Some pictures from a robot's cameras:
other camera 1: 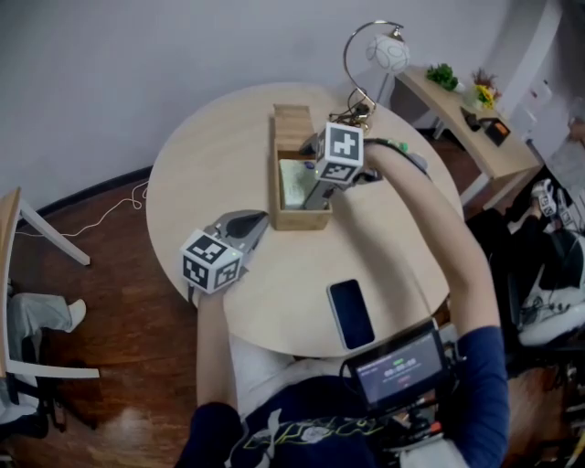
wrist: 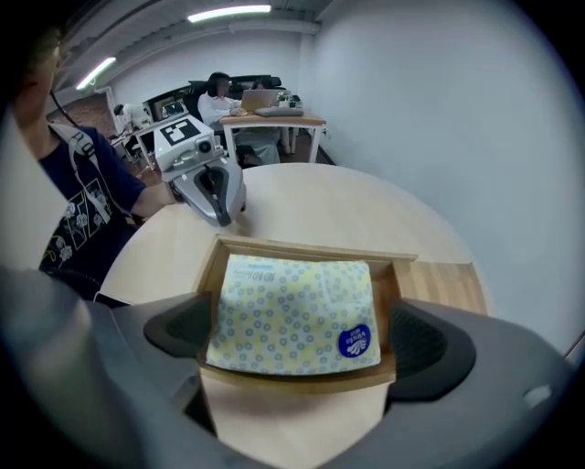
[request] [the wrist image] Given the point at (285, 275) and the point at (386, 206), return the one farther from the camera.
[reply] point at (386, 206)
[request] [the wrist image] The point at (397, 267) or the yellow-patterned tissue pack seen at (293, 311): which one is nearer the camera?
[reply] yellow-patterned tissue pack seen at (293, 311)
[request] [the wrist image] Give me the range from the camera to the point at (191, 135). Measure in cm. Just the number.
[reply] 14.9
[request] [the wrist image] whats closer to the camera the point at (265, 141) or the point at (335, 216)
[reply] point at (335, 216)
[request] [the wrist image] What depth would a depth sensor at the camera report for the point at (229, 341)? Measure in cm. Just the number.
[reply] 7.7
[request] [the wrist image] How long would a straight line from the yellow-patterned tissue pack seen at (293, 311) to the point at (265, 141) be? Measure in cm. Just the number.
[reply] 143.3
